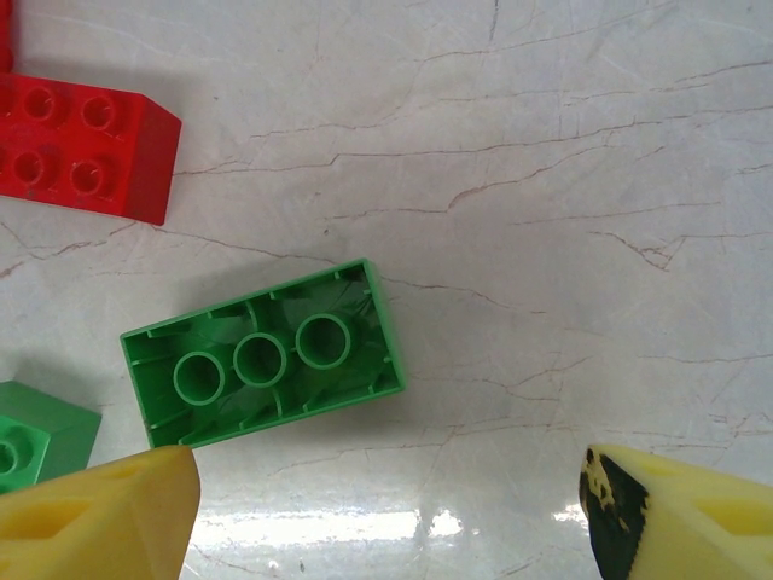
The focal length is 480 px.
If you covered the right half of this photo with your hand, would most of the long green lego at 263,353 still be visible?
yes
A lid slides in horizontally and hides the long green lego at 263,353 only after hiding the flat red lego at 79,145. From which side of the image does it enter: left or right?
left
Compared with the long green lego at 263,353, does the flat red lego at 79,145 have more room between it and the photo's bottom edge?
yes
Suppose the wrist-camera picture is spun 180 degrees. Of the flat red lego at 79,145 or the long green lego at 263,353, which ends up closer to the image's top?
the long green lego
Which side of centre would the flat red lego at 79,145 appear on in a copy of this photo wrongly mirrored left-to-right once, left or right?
right
